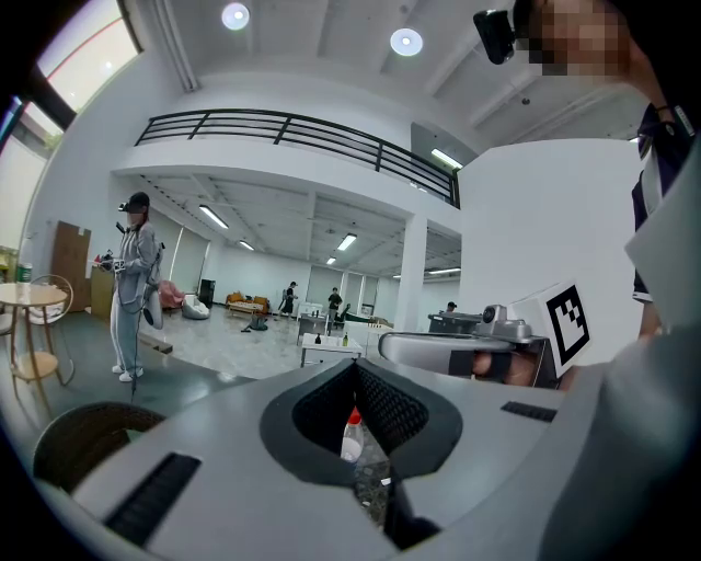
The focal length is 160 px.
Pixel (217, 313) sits 4.35 m from the camera.
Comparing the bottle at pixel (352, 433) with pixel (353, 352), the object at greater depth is pixel (353, 352).
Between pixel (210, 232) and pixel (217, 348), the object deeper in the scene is pixel (210, 232).
